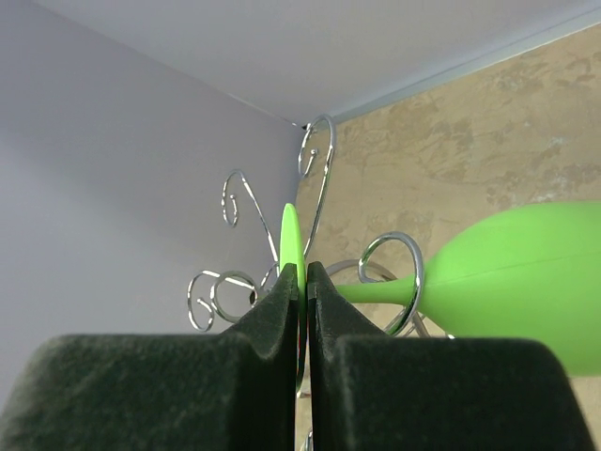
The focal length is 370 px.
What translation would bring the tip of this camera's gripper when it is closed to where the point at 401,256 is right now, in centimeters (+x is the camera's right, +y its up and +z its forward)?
(15.2, -2.5, 44.0)

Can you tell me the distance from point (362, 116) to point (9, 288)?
71.0cm

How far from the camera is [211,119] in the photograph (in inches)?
32.14

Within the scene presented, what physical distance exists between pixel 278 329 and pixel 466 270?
9.8 cm

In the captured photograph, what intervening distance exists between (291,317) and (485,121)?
531mm

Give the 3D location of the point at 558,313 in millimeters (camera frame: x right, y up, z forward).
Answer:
(93, -30, 134)

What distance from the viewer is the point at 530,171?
0.455m

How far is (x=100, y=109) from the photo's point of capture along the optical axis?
69.0 cm

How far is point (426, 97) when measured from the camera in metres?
0.624

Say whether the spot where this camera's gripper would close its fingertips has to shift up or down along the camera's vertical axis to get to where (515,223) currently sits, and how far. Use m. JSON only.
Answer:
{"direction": "up", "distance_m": 0.019}

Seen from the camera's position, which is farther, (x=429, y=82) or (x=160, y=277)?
(x=160, y=277)

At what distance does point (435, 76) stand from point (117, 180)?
2.005 feet

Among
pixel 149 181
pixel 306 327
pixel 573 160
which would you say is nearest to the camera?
pixel 306 327

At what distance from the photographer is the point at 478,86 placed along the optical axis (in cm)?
54.4

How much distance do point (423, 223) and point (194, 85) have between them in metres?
0.566

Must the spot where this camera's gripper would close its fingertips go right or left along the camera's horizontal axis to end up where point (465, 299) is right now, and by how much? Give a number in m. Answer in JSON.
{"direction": "right", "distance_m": 0.064}

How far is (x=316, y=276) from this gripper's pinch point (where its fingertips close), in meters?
0.026

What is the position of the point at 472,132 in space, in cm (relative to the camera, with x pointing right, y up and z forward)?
(24.2, 14.4, 53.5)

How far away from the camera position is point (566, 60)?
1.475 feet

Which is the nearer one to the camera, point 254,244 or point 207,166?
point 207,166

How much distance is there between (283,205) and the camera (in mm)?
915

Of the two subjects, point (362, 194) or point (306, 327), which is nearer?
point (306, 327)

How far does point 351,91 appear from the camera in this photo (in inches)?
29.15

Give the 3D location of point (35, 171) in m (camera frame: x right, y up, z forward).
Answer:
(-0.471, 0.102, 0.632)

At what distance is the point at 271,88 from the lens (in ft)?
2.584

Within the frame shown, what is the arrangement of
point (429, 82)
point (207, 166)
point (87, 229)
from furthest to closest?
point (207, 166) → point (87, 229) → point (429, 82)

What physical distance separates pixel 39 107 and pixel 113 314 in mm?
392
